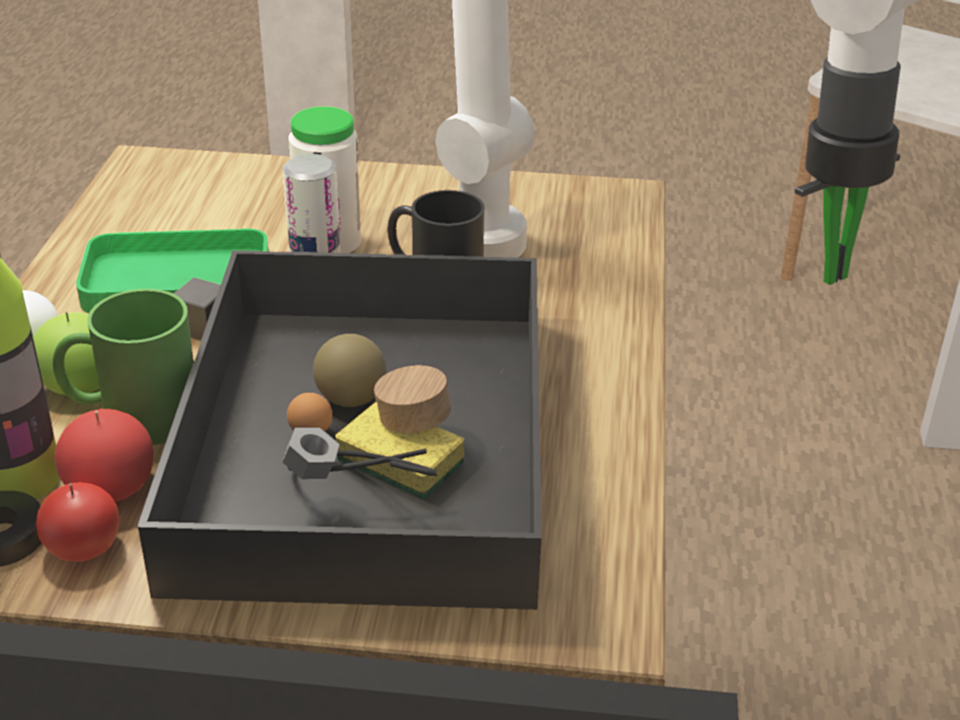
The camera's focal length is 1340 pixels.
Question: Say whether point (269, 556) sits closer to the lens than point (811, 302) does.
Answer: yes

Question: Distance of point (285, 535) from the lens in millimeters?
Answer: 999

Question: Depth reading at the ball at (309, 412) in millimeters?
Answer: 1176

Question: In this picture, how far from the camera is the cylinder at (412, 399) in millimeters?
Answer: 1142

